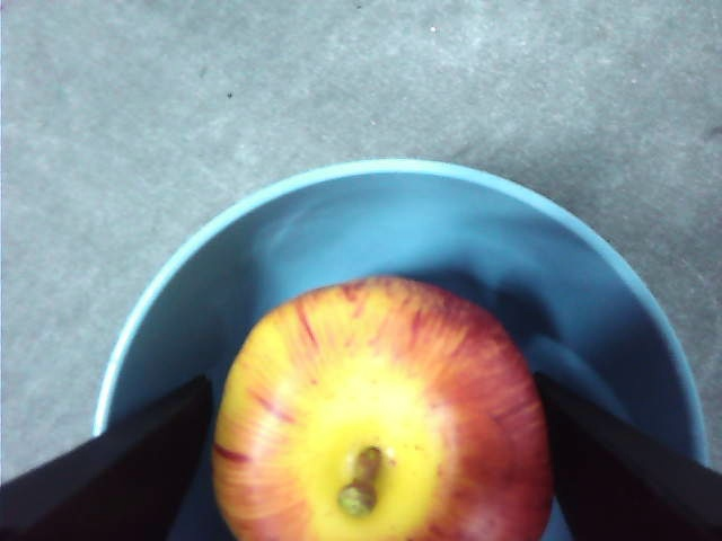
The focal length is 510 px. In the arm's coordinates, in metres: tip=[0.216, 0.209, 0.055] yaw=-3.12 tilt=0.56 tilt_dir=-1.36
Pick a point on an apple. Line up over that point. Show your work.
Apple: at (377, 417)
Going straight down, the gripper lands at: (374, 390)
Offset right in the picture ≈ 0.004 m
Offset up in the picture ≈ -0.003 m
Picture right, in the arm's axes = (cos(yaw), sin(yaw)) = (cos(-3.12), sin(-3.12)) = (-1.000, -0.022)
Picture up, in the arm's axes = (-sin(yaw), cos(yaw)) = (0.022, -1.000)
Move = offset right × picture right + offset up × picture up = 0.004 × (-1.000, -0.022) + (-0.003) × (0.022, -1.000) = (-0.004, 0.003) m
Target = tip + move = (0.216, 0.209) + (-0.004, 0.003) = (0.212, 0.212) m
Length of the move = √((-0.004)² + 0.003²) = 0.005 m
Lined up before the move (within 0.02 m)? 0.005 < 0.02, so yes
